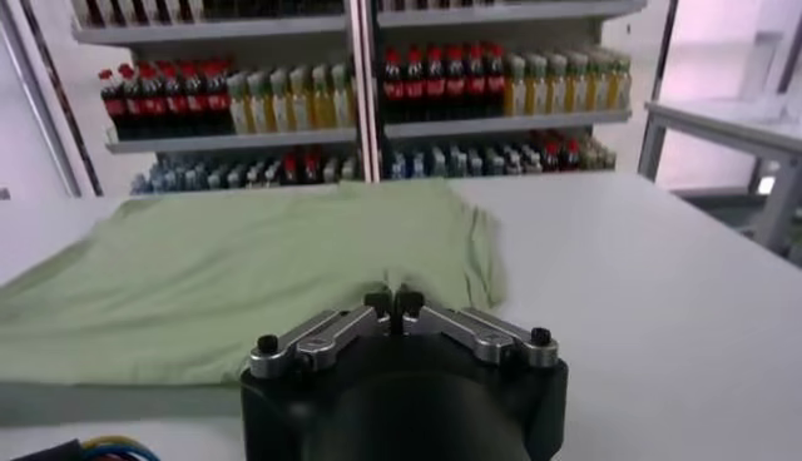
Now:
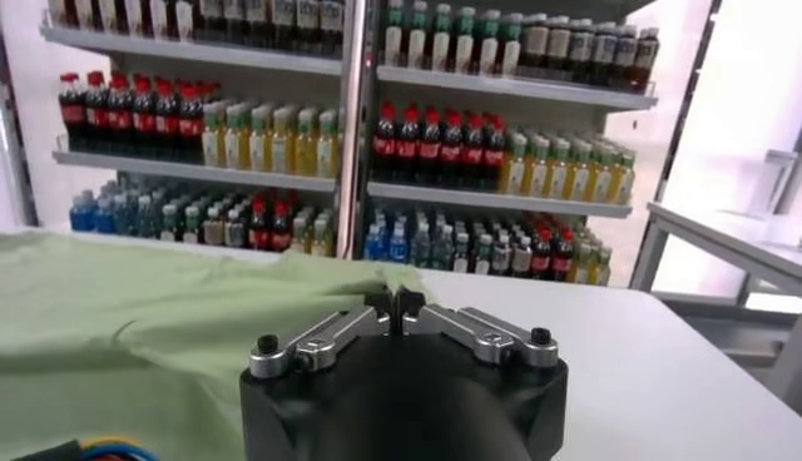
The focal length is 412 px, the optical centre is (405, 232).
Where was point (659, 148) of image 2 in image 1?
[653, 48]
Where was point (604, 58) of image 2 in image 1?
out of view
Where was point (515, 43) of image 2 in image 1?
out of view
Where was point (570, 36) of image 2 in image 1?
out of view
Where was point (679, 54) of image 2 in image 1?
out of view
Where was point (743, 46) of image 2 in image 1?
out of view
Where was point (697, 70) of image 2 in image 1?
out of view
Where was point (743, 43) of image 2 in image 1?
out of view
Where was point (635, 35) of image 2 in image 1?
out of view
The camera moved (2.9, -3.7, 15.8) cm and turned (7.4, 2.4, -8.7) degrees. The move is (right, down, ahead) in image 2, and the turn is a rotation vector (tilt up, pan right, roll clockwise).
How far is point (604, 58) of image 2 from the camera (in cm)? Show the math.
In image 1: out of view, so can't triangulate
Depth by eye ≈ 125.5 cm
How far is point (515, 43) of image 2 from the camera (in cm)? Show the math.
In image 1: out of view, so can't triangulate
Depth by eye ≈ 124.5 cm
